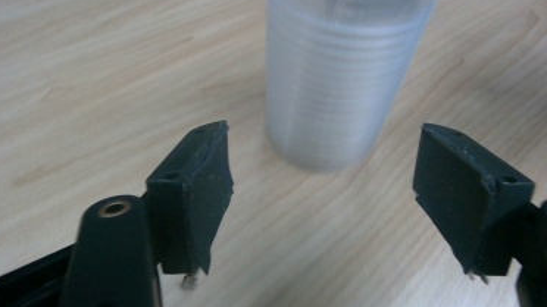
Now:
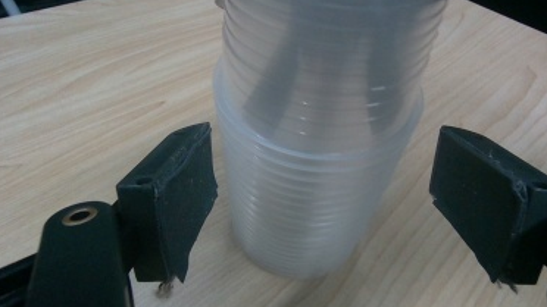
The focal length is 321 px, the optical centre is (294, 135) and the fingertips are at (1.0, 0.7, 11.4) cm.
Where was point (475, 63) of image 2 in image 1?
[481, 7]
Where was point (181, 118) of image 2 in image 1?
[209, 50]
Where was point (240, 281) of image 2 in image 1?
[270, 173]
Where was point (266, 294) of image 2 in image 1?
[293, 182]
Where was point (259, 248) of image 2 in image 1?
[288, 141]
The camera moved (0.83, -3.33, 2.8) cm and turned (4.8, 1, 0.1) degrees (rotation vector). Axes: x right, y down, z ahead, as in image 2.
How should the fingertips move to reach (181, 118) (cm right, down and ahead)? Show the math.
In image 1: (209, 50)
Lens distortion: small
With the camera's turn undone = (209, 50) rotated by (-4.8, -1, -0.1) degrees = (204, 78)
Shift in y = 78 - 118 = -40 px
Pixels from centre = 78 - 135 = -57 px
Depth = (focal length * move down - pixels from centre * move ahead) / shift = (321 * (-3.33) - (-57) * 2.8) / (-40) = (-1068.93 - (-159.6)) / (-40) = -909.33 / (-40) = 22.7 cm
Right of the camera = (x - centre x) * depth / focal length = (181 - 294) * 22.7 / 321 = -8.0 cm
Down from the camera = (y - centre y) * depth / focal length = (118 - 135) * 22.7 / 321 = -1.2 cm
From the fingertips = (right, down, depth) - fingertips = (-8.0, -1.2, 22.7) - (1.0, 0.7, 11.4) = (-9.0, -1.9, 11.3) cm
Would closing now pinch that exact spot? no
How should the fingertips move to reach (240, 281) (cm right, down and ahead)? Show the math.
In image 1: (270, 173)
Lens distortion: small
With the camera's turn undone = (270, 173) rotated by (-4.8, -1, -0.1) degrees = (264, 201)
Shift in y = 201 - 281 = -80 px
Pixels from centre = 201 - 135 = 66 px
Depth = (focal length * move down - pixels from centre * move ahead) / shift = (321 * (-3.33) - 66 * 2.8) / (-80) = (-1068.93 - 184.8) / (-80) = -1253.73 / (-80) = 15.7 cm
Right of the camera = (x - centre x) * depth / focal length = (240 - 294) * 15.7 / 321 = -2.6 cm
Down from the camera = (y - centre y) * depth / focal length = (281 - 135) * 15.7 / 321 = 7.1 cm
From the fingertips = (right, down, depth) - fingertips = (-2.6, 7.1, 15.7) - (1.0, 0.7, 11.4) = (-3.6, 6.4, 4.3) cm
Would closing now pinch that exact spot? no
